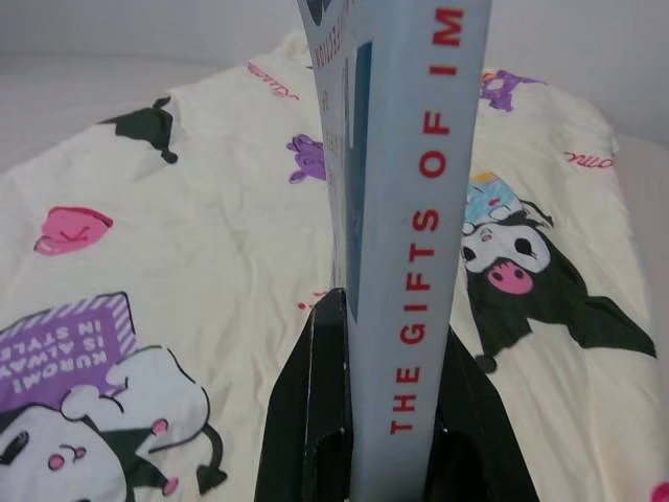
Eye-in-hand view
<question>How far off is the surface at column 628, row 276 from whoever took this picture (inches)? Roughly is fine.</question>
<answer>Looks like 16 inches.</answer>
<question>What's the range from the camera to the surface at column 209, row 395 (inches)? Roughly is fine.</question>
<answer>Around 12 inches.</answer>
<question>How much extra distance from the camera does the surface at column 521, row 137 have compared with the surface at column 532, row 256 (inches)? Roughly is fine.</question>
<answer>By about 7 inches.</answer>
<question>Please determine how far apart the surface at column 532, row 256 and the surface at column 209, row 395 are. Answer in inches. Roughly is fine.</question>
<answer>The distance is about 12 inches.</answer>
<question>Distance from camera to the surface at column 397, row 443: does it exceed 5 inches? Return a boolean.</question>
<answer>False</answer>
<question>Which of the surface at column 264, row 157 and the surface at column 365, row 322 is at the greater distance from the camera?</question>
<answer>Looks like the surface at column 264, row 157.</answer>
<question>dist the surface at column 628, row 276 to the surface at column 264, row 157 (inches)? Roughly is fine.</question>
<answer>Somewhere around 16 inches.</answer>
